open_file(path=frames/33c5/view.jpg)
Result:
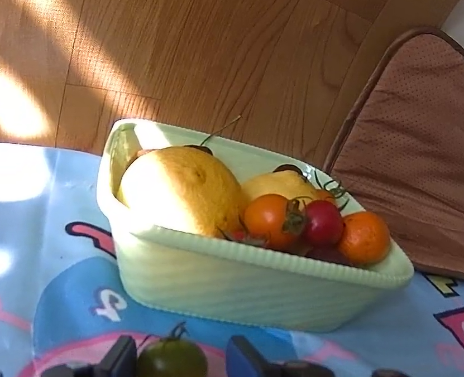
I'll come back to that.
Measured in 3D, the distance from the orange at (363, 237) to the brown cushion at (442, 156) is 34.4 cm.
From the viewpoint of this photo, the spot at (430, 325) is 27.9 cm away.
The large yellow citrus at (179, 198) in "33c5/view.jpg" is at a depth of 19.6 cm.
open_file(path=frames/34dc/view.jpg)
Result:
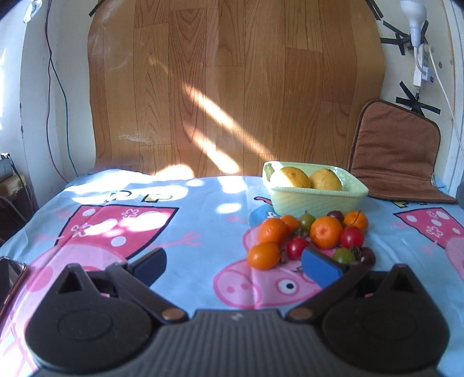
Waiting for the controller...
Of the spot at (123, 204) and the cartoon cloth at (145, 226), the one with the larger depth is the spot at (123, 204).
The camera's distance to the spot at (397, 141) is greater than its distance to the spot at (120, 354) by 43.3 cm.
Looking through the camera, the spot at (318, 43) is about 37.8 cm away.
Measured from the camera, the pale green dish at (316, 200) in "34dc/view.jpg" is 30.5 cm away.
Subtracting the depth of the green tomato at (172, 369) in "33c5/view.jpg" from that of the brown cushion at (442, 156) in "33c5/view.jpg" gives 35.4 cm.
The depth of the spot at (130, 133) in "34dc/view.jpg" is 49.6 cm.
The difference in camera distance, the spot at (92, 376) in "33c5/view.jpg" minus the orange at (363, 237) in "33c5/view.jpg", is -12.8 cm.
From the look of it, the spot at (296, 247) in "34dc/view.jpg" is 23.3 cm from the camera.
